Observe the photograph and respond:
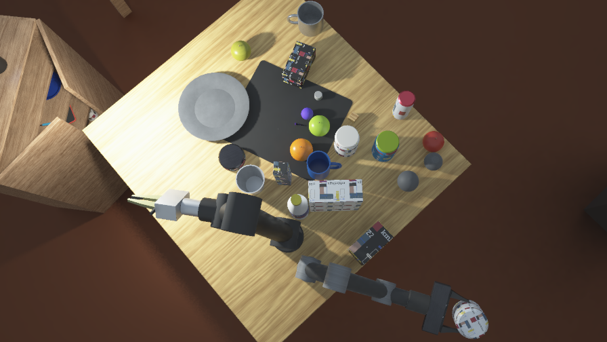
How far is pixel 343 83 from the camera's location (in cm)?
161.5

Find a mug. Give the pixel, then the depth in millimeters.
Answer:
(309,16), 1667 millimeters

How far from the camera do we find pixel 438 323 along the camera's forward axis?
4.468 feet

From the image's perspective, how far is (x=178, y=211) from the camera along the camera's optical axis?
1.187m

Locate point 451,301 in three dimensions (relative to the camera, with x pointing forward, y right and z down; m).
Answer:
(2.145, 0.664, 0.585)

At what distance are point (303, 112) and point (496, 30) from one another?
1.393m

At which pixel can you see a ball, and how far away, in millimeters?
[307, 113], 1554 millimeters

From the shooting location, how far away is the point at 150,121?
161.2 cm

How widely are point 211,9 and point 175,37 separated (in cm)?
24.0

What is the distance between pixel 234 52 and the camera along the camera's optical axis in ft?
5.229

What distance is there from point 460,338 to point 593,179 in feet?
3.187

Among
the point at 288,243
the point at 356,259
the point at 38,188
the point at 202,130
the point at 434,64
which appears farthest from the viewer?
the point at 434,64

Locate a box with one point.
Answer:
(299, 64)

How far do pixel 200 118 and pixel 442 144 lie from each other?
79.1cm

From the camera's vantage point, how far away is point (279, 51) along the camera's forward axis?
1.648 meters

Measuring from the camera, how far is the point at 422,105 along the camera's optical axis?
2.343 m

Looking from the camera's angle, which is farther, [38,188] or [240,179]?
[38,188]

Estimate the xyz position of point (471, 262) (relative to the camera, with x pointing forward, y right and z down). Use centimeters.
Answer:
(217.7, 76.6, 41.8)

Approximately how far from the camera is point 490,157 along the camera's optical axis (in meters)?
2.276

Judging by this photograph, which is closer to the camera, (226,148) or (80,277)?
(226,148)
